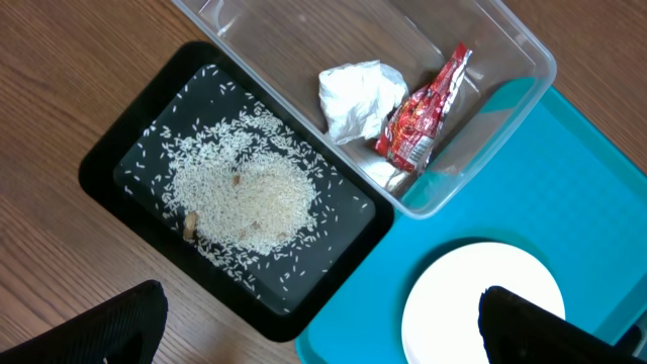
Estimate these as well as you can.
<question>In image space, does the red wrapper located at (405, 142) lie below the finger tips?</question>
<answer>nope</answer>
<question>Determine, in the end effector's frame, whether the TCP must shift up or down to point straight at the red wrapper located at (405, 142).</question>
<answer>down</answer>
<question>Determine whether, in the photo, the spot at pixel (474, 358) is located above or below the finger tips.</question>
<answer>below</answer>
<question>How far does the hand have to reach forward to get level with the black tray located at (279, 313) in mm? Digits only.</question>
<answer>193</answer>
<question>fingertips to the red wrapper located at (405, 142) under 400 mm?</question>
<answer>yep</answer>
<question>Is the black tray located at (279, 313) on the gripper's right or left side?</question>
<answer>left</answer>
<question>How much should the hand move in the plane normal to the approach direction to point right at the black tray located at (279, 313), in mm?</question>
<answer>left 50, then down 219</answer>
